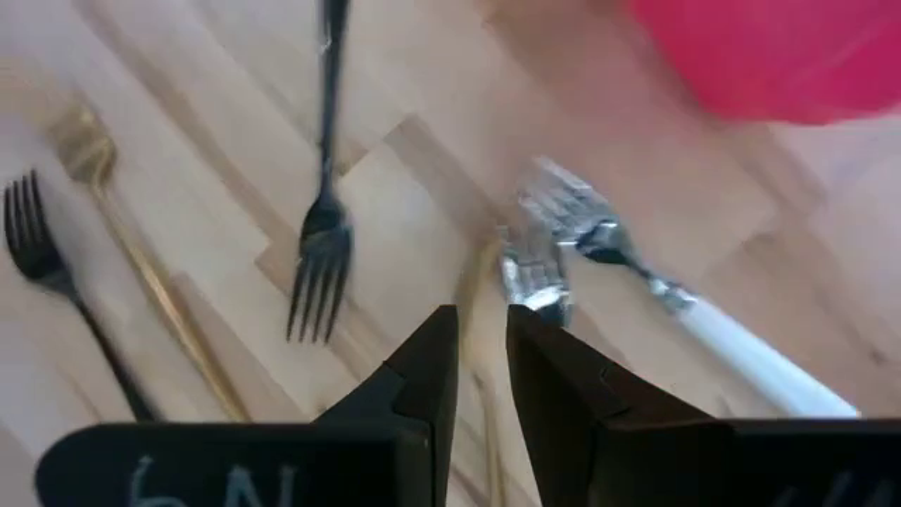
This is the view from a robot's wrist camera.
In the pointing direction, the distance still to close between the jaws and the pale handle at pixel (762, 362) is 5.7cm.
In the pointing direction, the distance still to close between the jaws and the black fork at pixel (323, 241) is 9.7cm.
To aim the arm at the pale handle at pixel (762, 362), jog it 11.4cm right and 5.1cm down.
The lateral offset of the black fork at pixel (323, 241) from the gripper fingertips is 6.8cm left.
